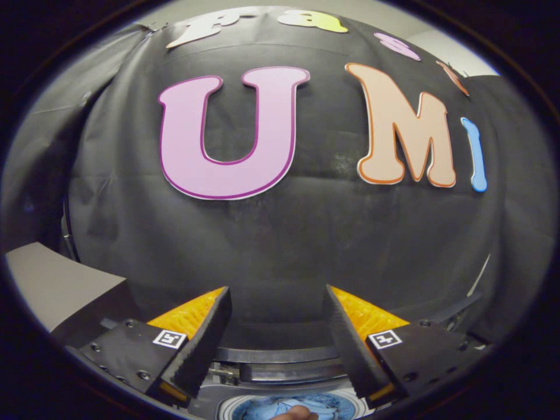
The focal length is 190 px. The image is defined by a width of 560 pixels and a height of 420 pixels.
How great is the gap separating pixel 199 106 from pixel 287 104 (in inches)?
6.59

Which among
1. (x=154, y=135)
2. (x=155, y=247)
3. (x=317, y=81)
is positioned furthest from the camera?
(x=155, y=247)

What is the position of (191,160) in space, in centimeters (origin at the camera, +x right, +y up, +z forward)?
(-16.2, 10.4, 31.2)

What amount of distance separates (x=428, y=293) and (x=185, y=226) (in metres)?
0.637

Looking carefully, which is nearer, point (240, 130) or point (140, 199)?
point (240, 130)

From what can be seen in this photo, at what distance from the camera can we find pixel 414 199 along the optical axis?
0.315 metres

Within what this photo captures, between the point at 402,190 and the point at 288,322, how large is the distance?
1.331 feet

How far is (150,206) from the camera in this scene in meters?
0.331

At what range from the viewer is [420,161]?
292 millimetres

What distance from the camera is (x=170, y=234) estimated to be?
0.339 m

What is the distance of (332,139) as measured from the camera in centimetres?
29.4

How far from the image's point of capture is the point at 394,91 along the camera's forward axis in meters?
0.264

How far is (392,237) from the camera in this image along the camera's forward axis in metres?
0.329

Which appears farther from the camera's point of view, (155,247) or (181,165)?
(155,247)

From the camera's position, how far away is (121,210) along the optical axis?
329 mm

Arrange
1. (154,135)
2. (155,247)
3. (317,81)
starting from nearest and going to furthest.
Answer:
1. (317,81)
2. (154,135)
3. (155,247)

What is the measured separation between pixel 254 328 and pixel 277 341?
0.081 metres

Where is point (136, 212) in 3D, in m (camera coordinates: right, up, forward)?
(-0.312, -0.001, 0.332)

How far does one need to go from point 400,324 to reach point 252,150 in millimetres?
317

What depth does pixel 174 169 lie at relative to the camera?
0.317m

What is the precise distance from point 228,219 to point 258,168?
11.2 cm

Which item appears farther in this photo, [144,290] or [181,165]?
[144,290]

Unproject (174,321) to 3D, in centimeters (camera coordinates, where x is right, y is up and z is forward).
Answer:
(-6.0, -7.1, 7.7)
